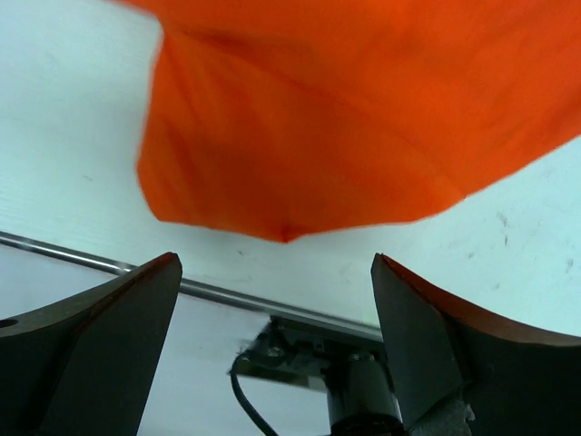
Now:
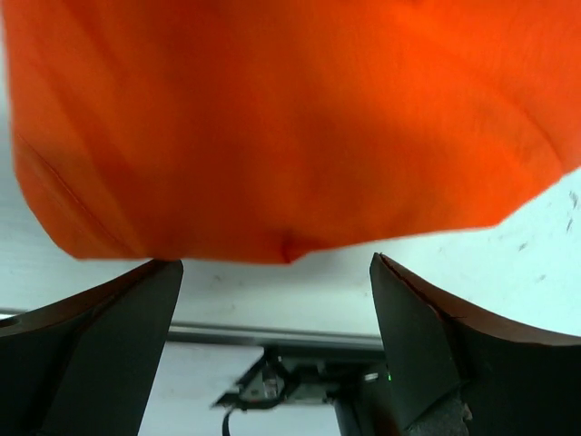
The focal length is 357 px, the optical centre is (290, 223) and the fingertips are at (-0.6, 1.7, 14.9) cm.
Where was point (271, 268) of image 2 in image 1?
[275, 244]
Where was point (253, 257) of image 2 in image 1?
[262, 234]
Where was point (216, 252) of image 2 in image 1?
[238, 227]
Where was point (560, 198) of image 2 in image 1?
[491, 217]
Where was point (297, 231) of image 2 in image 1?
[292, 220]
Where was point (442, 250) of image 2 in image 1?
[405, 248]
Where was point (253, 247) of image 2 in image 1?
[262, 227]
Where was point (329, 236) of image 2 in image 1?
[313, 224]
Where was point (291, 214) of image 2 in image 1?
[287, 206]
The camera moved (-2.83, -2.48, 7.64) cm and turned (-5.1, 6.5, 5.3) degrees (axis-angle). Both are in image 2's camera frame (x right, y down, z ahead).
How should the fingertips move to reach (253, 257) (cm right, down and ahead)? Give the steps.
In image 1: (262, 234)
Lens distortion: small
Without the rotation = (262, 234) rotated by (5.1, -6.5, -5.3) degrees = (220, 207)
Disparity in y = 207 - 257 = -50 px
Pixels from centre = 207 - 223 = -16 px
Depth = (focal length * move down - pixels from centre * move ahead) / disparity = (357 * (-2.48) - (-16) * 7.64) / (-50) = (-885.36 - (-122.24)) / (-50) = -763.12 / (-50) = 15.3 cm
Right of the camera = (x - centre x) * depth / focal length = (253 - 290) * 15.3 / 357 = -1.6 cm
Down from the camera = (y - centre y) * depth / focal length = (257 - 223) * 15.3 / 357 = 1.5 cm
From the fingertips = (right, down, depth) - fingertips = (-1.6, 1.5, 15.3) - (-0.6, 1.7, 14.9) = (-1.0, -0.2, 0.4) cm
Is that point where the fingertips would close? yes
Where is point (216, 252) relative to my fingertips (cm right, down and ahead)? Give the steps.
In image 1: (238, 227)
Lens distortion: small
Without the rotation = (238, 227) rotated by (5.1, -6.5, -5.3) degrees = (195, 202)
Disparity in y = 202 - 252 = -50 px
Pixels from centre = 202 - 223 = -21 px
Depth = (focal length * move down - pixels from centre * move ahead) / disparity = (357 * (-2.48) - (-21) * 7.64) / (-50) = (-885.36 - (-160.44)) / (-50) = -724.92 / (-50) = 14.5 cm
Right of the camera = (x - centre x) * depth / focal length = (216 - 290) * 14.5 / 357 = -3.0 cm
Down from the camera = (y - centre y) * depth / focal length = (252 - 223) * 14.5 / 357 = 1.2 cm
From the fingertips = (right, down, depth) - fingertips = (-3.0, 1.2, 14.5) - (-0.6, 1.7, 14.9) = (-2.4, -0.5, -0.4) cm
Is that point where the fingertips would close? maybe
